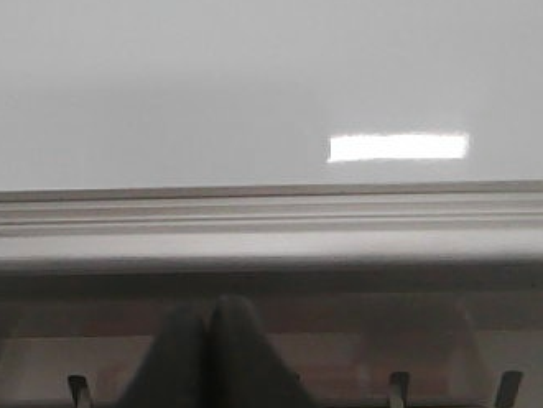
> How far off is the surface at <313, 15> from whoever took this picture?
7.6 inches
> From the surface at <28, 61>, how far is the surface at <438, 30>?
3.9 inches
> i need the depth for the surface at <438, 30>
7.6 inches
> Estimate the distance that separates the surface at <431, 5> and the surface at <474, 153>.
1.5 inches
> Estimate, in the real 3D scene, the distance from the surface at <333, 84> to the surface at <313, 15>.
0.7 inches
> What distance separates the surface at <28, 61> from the camera?
7.6 inches
> What distance separates the surface at <431, 5> from the camera?
7.6 inches
> Tell me the distance from the viewpoint to the surface at <474, 153>.
7.8 inches
